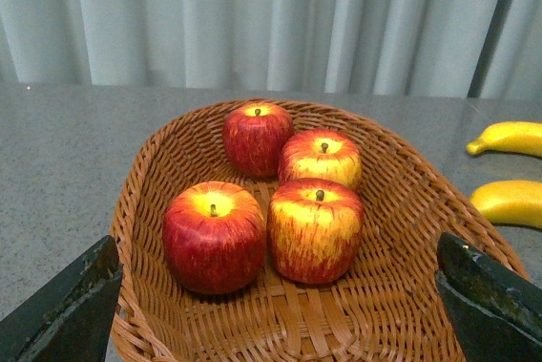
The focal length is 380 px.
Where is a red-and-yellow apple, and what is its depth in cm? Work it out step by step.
Pixel: (259, 129)
Edges: (240, 170), (269, 102)
Span in the image = sqrt((269 - 240)^2 + (170 - 102)^2) = 74 px
True span: about 7.3 cm
Depth = focal length * true span / span in the image = 380 * 7.3 / 74 = 37.5 cm
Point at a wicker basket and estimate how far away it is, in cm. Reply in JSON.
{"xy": [375, 326], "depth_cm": 23.8}
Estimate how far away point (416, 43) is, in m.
0.65
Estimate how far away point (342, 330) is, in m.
0.24
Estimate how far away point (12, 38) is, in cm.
63.3
